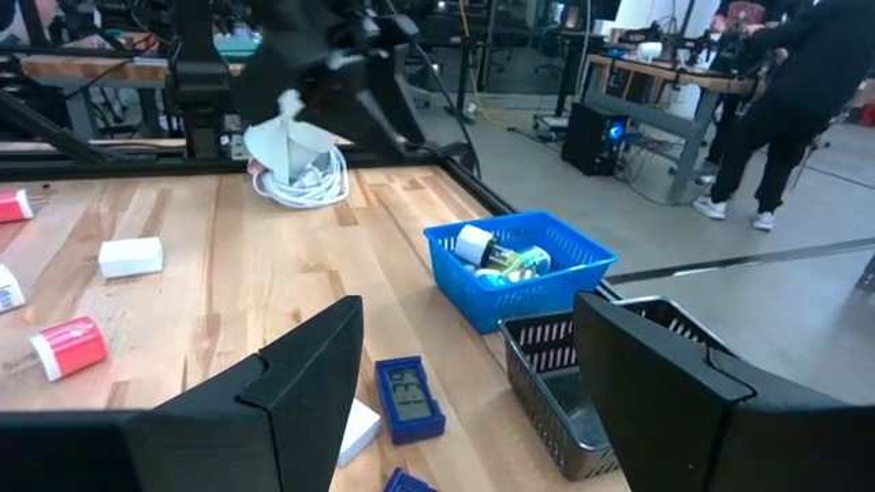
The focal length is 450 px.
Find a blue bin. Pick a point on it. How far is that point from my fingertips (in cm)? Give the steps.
Where the fingertips would meet: pixel (479, 321), depth ≈ 10.9 cm
Blue bin: pixel (487, 302), depth ≈ 36.5 cm
Ahead = object depth − fingertip depth = 36.5 − 10.9 = 25.6 cm
Right of the fingertips ≈ 3.1 cm
Down from the fingertips ≈ 2.8 cm
Straight-line distance = √(ahead² + right² + down²) = √(25.6² + 3.1² + 2.8²) = 25.9 cm
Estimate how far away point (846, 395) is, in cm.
156.1
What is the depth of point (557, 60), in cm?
438.3
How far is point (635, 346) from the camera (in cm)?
7.8
